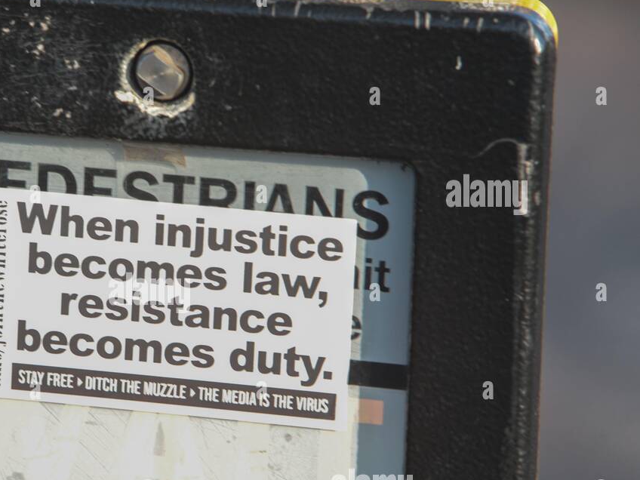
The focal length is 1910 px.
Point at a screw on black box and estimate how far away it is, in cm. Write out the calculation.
Location: (161, 72)
Edges: (136, 54), (186, 88)
Size in pixels = sqrt((186 - 136)^2 + (88 - 54)^2) = 60 px
Real size ≈ 1.3 cm
Depth = focal length * real size / size in pixels = 1910 * 1.3 / 60 = 41.4 cm
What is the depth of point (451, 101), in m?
0.400
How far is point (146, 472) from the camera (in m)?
0.425
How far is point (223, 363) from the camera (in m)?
0.420
